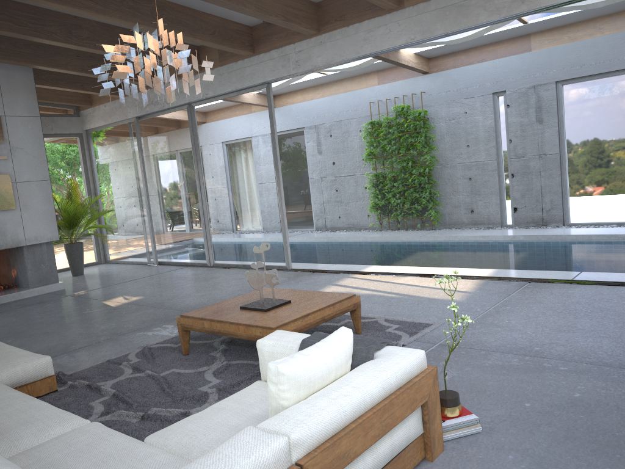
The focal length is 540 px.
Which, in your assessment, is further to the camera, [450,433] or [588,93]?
[588,93]

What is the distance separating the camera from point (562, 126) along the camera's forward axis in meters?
9.24

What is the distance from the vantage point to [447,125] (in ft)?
34.5

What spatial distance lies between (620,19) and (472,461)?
857 cm

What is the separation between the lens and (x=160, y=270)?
368 inches

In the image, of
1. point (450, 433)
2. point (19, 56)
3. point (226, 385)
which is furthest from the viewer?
point (19, 56)

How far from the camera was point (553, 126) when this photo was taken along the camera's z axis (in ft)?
30.5

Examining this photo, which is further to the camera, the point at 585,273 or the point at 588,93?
the point at 588,93

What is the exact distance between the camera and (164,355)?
4.49 metres

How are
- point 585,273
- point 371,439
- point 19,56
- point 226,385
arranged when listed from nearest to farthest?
point 371,439 → point 226,385 → point 585,273 → point 19,56

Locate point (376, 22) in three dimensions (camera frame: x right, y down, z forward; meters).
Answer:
(0.76, -2.48, 6.35)

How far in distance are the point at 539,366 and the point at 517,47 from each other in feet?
25.2

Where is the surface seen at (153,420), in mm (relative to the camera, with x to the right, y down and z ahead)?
(-952, 1112, 3240)

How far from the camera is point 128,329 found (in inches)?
218

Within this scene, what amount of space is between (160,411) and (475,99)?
862 cm

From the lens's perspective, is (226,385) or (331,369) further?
(226,385)

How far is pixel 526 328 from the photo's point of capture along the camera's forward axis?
4235mm

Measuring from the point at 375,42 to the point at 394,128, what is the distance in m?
4.63

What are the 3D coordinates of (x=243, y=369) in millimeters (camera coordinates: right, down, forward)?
(-510, 991, 3984)

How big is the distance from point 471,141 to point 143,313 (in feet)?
22.8

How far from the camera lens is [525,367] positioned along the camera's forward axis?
3.47m

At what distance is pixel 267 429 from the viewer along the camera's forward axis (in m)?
1.91

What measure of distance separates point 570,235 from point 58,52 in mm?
8197
